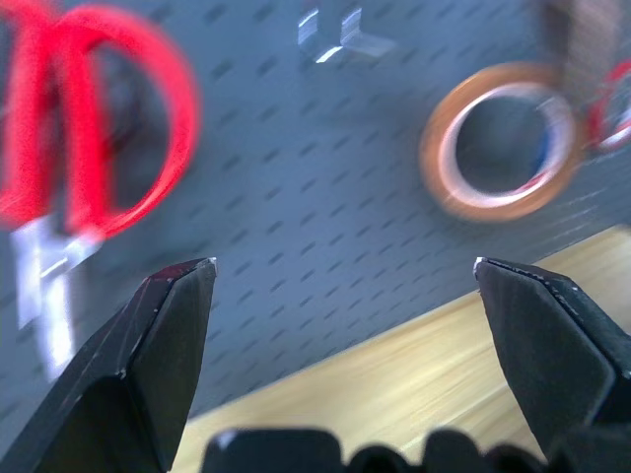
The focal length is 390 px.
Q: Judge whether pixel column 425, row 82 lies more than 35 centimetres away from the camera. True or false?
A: false
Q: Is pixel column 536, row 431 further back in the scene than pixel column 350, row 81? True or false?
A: false
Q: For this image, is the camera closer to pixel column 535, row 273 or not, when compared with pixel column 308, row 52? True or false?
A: true
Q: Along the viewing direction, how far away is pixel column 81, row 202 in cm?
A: 15 centimetres
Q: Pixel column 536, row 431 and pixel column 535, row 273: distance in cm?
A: 3 centimetres
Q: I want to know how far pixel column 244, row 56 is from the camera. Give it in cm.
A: 19 centimetres
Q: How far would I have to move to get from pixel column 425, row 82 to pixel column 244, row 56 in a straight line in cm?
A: 12 centimetres
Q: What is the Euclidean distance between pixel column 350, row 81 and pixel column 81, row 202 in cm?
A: 15 centimetres
